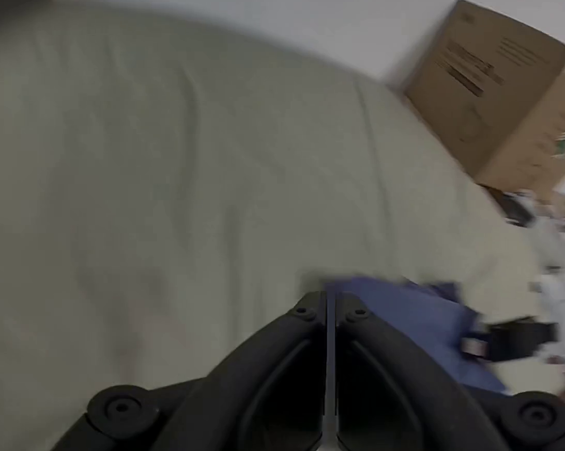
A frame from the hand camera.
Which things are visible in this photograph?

The photograph shows a black gripper, a piece of crumpled fabric, a cardboard box, a dark object near the fabric, and a broad surface covered with a pale cloth.

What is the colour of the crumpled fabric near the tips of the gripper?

The crumpled fabric is dark blue.

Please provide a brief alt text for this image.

Robot gripper above fabric on a cloth-covered surface

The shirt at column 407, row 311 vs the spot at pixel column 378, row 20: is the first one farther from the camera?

no

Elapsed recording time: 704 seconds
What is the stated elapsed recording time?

704 seconds

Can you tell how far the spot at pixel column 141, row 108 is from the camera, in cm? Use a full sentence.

Seen from the camera, the spot at pixel column 141, row 108 lies at a depth of 37.9cm.

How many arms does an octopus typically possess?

An octopus typically possesses eight arms.

